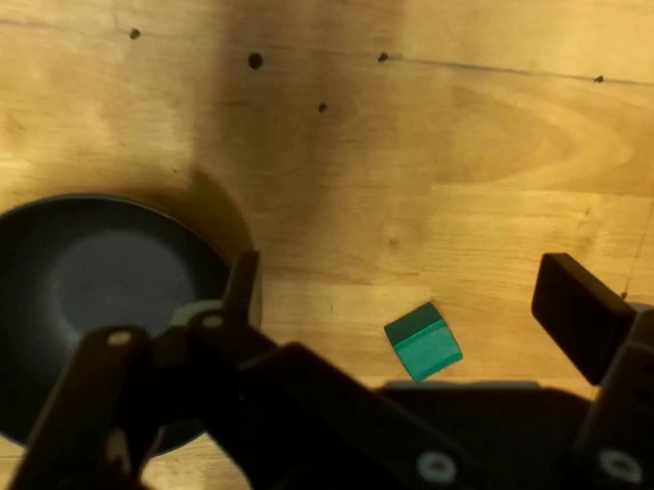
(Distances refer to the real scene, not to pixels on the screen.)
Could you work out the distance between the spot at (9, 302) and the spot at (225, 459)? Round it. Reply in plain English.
Close to 19 centimeters.

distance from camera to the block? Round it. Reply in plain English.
Close to 36 centimeters.

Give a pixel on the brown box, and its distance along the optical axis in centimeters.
I don't see the brown box anywhere in the frame.

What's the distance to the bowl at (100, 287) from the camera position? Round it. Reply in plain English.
Roughly 33 centimeters from the viewpoint.

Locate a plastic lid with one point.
The camera can't see the plastic lid from here.

